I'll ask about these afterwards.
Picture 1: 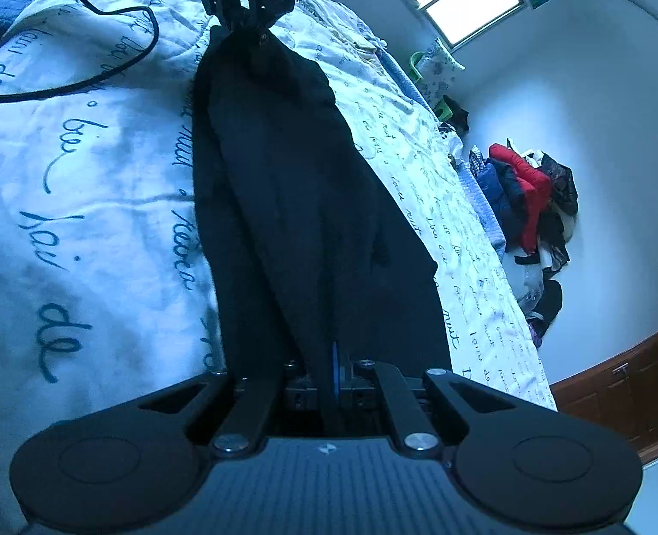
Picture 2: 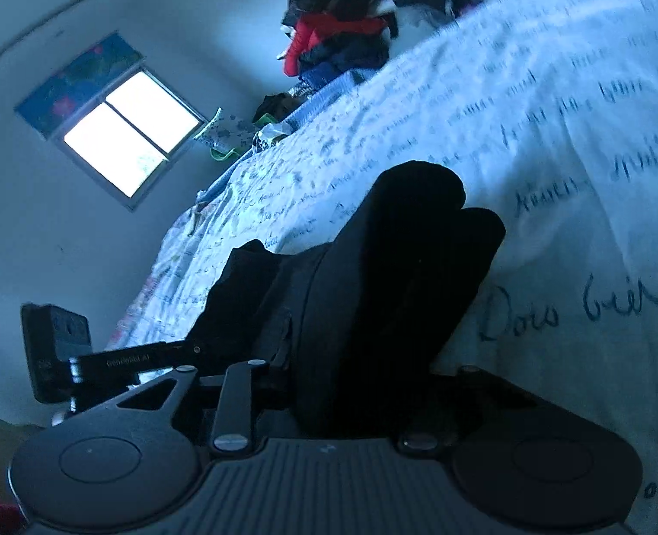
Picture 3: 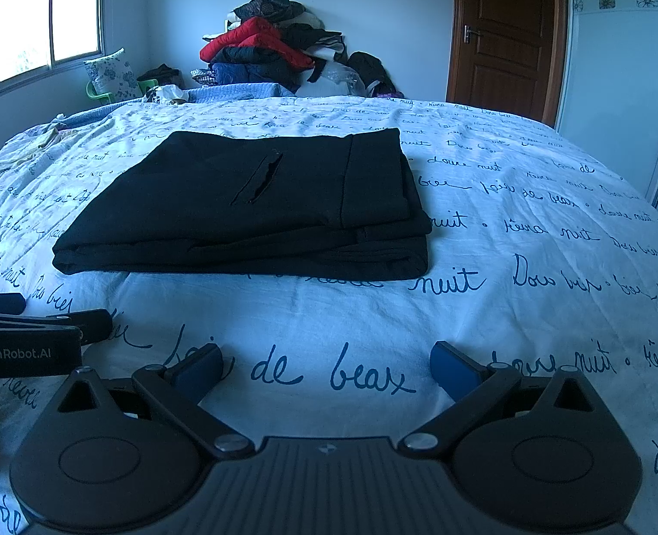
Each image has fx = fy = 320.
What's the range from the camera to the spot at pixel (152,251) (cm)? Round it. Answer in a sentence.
The distance between the lens and the spot at pixel (152,251) is 17 centimetres.
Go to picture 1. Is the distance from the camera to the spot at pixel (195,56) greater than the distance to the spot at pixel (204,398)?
Yes.
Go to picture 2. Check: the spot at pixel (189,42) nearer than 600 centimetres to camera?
Yes.
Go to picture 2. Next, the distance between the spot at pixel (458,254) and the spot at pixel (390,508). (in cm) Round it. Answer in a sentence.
From the spot at pixel (458,254) to the spot at pixel (390,508) it is 9 centimetres.
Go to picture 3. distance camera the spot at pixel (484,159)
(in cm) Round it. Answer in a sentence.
The estimated depth of the spot at pixel (484,159) from the camera is 31 centimetres.
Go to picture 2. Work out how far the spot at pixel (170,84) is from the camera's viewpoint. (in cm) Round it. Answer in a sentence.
By my estimate, the spot at pixel (170,84) is 264 centimetres from the camera.
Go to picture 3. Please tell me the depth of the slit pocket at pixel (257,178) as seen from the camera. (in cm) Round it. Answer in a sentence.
Looking through the camera, the slit pocket at pixel (257,178) is about 23 centimetres away.
